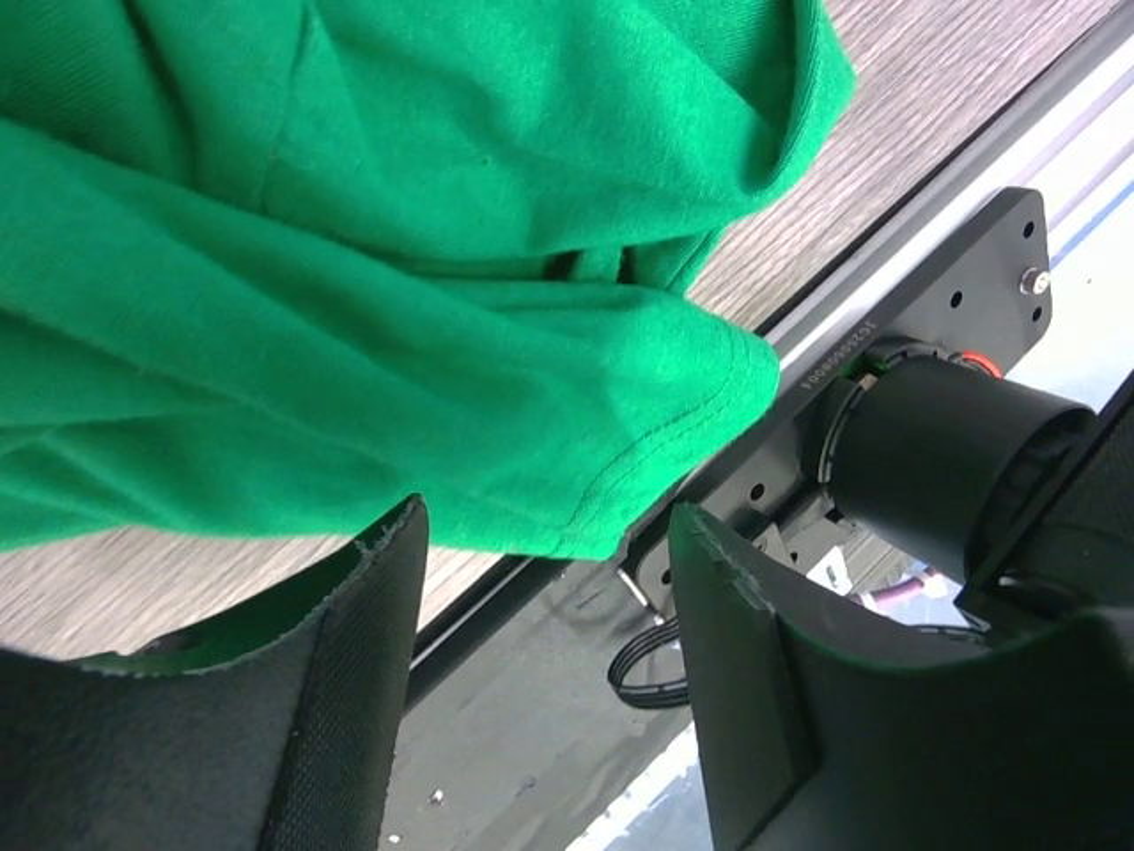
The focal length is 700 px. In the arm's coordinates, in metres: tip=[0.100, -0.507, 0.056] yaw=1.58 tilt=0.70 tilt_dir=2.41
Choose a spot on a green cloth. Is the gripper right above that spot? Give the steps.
Green cloth: at (344, 256)
Spot straight below the gripper: (534, 499)
Offset right in the picture ≈ -0.038 m
Offset up in the picture ≈ 0.057 m
Picture right, in the arm's axes = (cos(yaw), sin(yaw)) = (cos(1.58), sin(1.58)) = (-0.009, 1.000)
Picture up, in the arm's axes = (-sin(yaw), cos(yaw)) = (-1.000, -0.009)
Move = offset right × picture right + offset up × picture up = -0.038 × (-0.009, 1.000) + 0.057 × (-1.000, -0.009) = (-0.057, -0.039) m
Target = tip + move = (0.100, -0.507) + (-0.057, -0.039) = (0.043, -0.546) m
Length of the move = √((-0.057)² + (-0.039)²) = 0.069 m
Lined up (within 0.02 m)? 0.069 ≥ 0.02, so no
